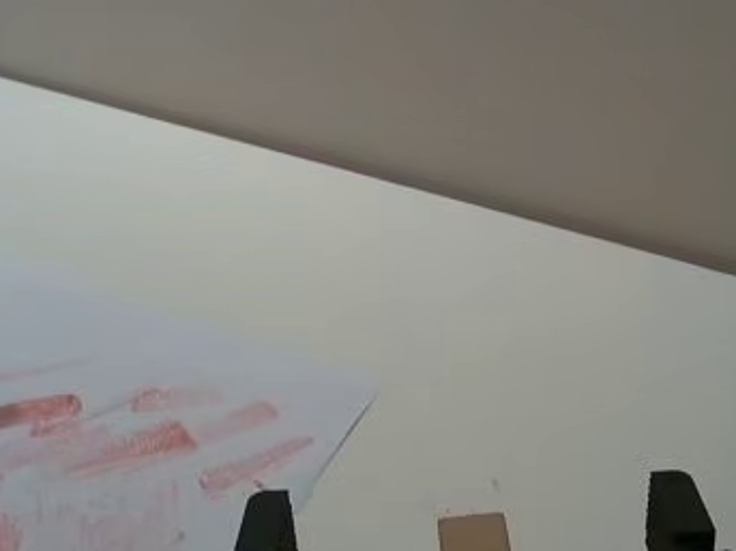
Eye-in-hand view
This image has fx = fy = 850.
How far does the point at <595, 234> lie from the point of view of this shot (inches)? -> 16.6
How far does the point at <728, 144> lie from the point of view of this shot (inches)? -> 14.1
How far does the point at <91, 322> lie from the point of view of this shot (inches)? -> 14.5
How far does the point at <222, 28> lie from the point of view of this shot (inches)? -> 18.5
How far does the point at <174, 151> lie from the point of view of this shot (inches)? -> 19.4
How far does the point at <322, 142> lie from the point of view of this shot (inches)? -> 18.8
